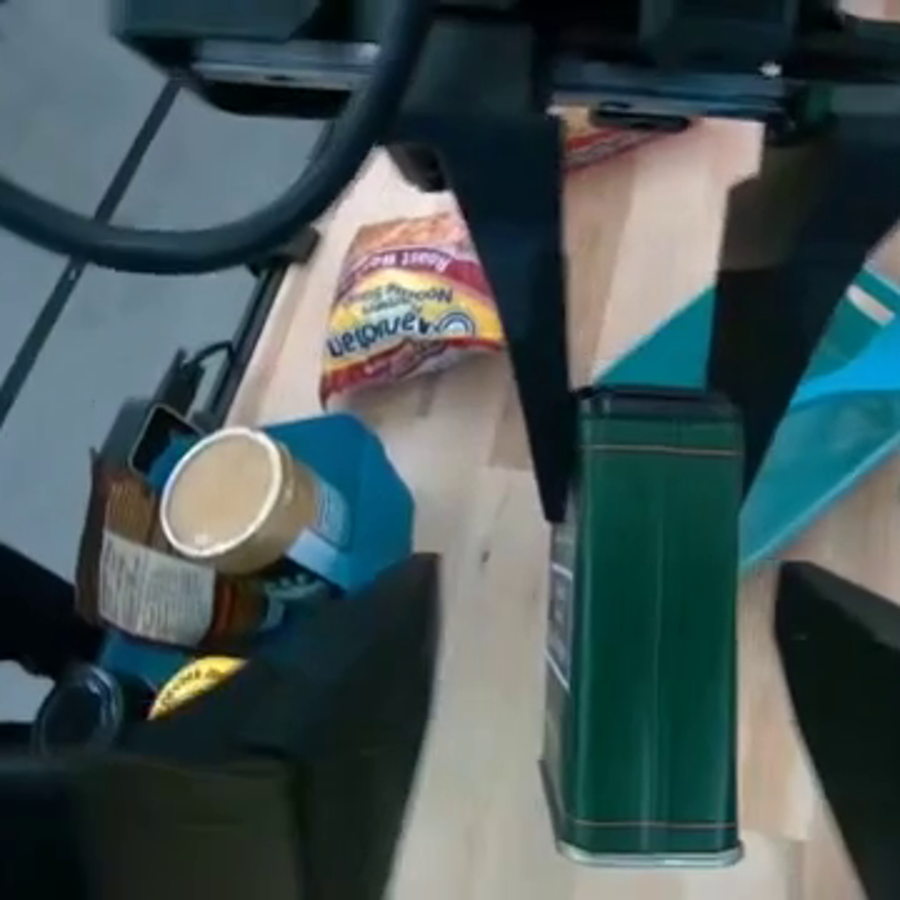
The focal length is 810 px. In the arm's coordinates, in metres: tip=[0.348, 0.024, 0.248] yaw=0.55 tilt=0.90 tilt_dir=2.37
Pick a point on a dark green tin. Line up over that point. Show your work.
Dark green tin: pixel (638, 761)
Spot straight below the gripper: (654, 652)
Offset right in the image ~ -0.005 m
Offset up in the image ~ -0.017 m
Image right, in the arm's axes = (cos(yaw), sin(yaw)) = (cos(0.55), sin(0.55)) = (0.853, 0.523)
Image up, in the arm's axes = (-sin(yaw), cos(yaw)) = (-0.523, 0.853)
Move = offset right * image right + offset up * image up = -0.005 * (0.853, 0.523) + (-0.017) * (-0.523, 0.853) = (0.005, -0.017) m
Goal = tip + move = (0.348, 0.024) + (0.005, -0.017) = (0.353, 0.007) m
Distance to move = sqrt(0.005**2 + (-0.017)**2) = 0.018 m
Lined up before moving (within 0.02 m)? 0.018 < 0.02, so yes
